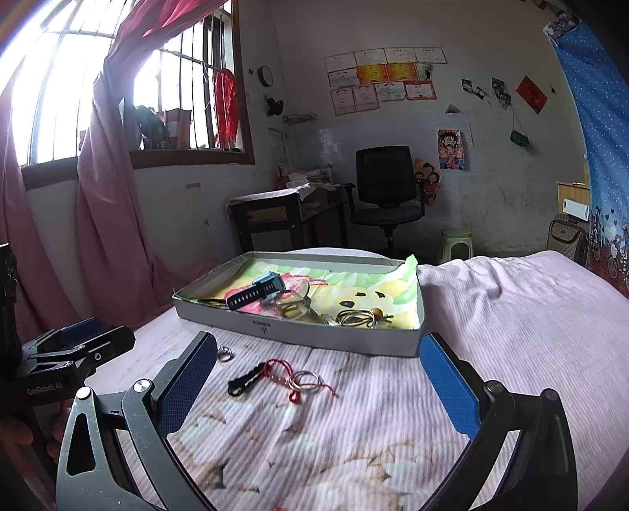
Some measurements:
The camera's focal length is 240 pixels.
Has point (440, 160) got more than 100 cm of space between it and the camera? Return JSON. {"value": true}
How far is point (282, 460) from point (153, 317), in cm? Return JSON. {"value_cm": 67.6}
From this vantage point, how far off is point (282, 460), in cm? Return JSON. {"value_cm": 13.5}
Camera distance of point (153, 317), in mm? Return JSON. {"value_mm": 613}
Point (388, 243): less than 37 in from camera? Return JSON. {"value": false}
